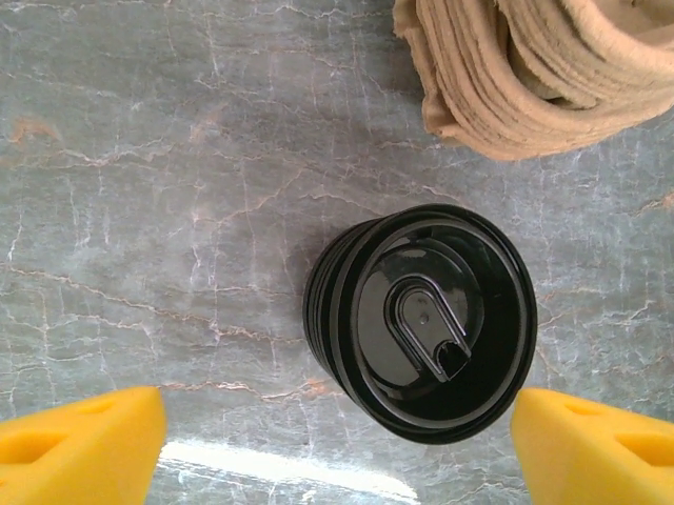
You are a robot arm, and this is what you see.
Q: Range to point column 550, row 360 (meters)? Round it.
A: Roughly 0.25 m
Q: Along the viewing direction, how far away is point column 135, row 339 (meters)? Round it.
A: Roughly 0.20 m
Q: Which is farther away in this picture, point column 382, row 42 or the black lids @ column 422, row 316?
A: Point column 382, row 42
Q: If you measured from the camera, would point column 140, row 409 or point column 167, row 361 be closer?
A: Point column 140, row 409
